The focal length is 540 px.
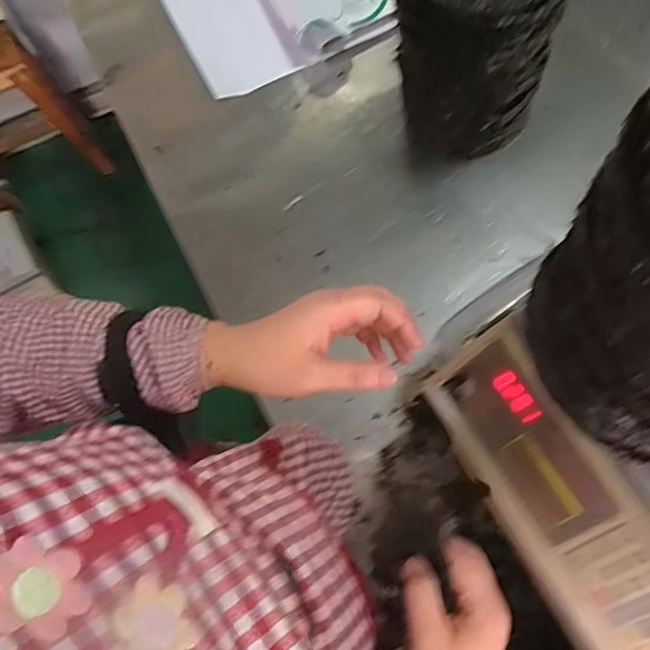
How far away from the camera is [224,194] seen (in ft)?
2.80

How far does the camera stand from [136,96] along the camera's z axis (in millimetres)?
1667

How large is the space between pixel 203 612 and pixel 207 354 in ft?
0.57

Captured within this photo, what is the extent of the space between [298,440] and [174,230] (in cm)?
44.9

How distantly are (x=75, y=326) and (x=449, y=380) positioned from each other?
1.073 ft

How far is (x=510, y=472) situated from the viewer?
1.619 ft

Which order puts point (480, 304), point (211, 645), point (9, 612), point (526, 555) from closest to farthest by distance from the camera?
point (9, 612)
point (211, 645)
point (526, 555)
point (480, 304)

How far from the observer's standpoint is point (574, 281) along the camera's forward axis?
1.101 ft

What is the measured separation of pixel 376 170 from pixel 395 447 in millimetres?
438

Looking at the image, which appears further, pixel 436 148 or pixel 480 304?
pixel 436 148

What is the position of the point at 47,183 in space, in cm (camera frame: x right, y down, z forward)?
(-82.1, -43.4, 176.5)

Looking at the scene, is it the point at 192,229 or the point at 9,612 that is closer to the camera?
the point at 9,612

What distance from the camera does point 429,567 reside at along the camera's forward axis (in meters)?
0.39

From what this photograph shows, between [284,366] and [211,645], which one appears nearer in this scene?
[211,645]

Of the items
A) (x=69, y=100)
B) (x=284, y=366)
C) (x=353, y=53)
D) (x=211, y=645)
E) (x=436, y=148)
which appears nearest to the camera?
(x=211, y=645)

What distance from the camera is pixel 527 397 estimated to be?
482 mm

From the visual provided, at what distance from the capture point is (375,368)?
380mm

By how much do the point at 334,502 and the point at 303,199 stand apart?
1.512 ft

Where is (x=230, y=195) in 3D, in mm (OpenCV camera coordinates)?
(-138, -201, 855)

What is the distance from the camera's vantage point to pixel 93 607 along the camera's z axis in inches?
9.34

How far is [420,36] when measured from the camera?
712 millimetres

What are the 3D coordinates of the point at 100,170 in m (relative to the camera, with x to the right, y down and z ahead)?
(-0.663, -0.473, 1.744)

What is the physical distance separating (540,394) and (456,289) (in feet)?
1.10
